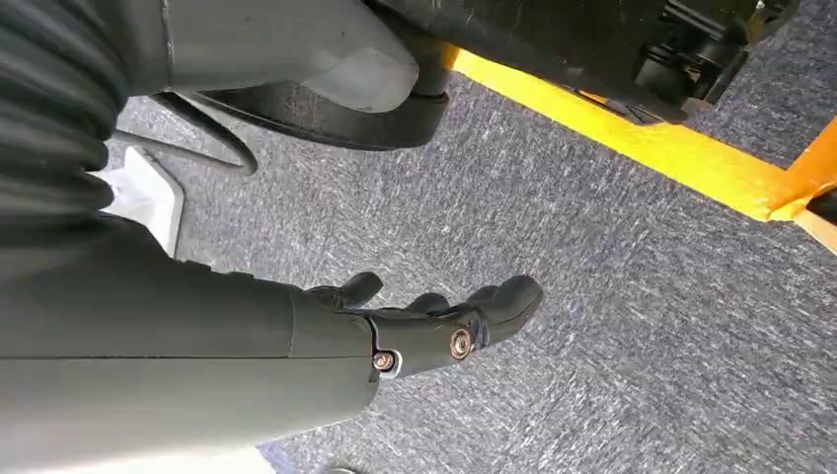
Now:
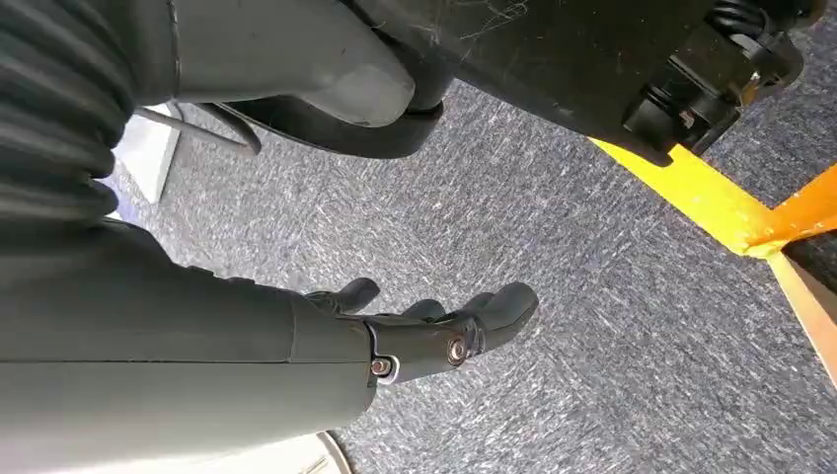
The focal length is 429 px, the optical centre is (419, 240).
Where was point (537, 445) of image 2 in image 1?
[594, 460]
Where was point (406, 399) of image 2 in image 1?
[448, 434]
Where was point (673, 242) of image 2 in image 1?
[692, 221]
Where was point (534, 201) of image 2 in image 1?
[542, 207]
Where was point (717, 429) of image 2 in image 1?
[783, 408]
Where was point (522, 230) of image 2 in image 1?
[535, 238]
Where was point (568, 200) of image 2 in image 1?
[575, 200]
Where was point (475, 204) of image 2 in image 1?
[483, 221]
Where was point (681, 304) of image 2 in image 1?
[714, 283]
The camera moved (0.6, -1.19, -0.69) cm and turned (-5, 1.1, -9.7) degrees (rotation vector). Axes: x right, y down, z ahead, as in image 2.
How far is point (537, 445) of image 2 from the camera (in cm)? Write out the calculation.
Same point in image 1: (594, 460)
Lens distortion: small
Corrected for the turn = (594, 460) rotated by (5, -1.1, 9.7) degrees = (543, 437)
Parallax in y = 437 - 445 = -8 px, too small to triangulate
Depth ≈ 52.6 cm
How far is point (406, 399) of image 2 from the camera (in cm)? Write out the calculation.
Same point in image 1: (448, 434)
Lens distortion: small
Corrected for the turn = (448, 434) rotated by (5, -1.1, 9.7) degrees = (410, 392)
Parallax in y = 392 - 399 = -7 px, too small to triangulate
Depth ≈ 62.9 cm
